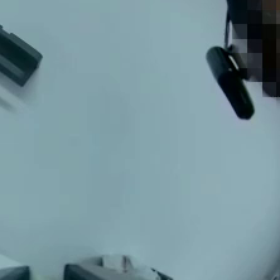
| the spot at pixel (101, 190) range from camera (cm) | 73 |
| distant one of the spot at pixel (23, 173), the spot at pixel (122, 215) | spot at pixel (122, 215) |
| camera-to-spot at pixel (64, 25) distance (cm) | 59 |
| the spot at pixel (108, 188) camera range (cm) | 74 |
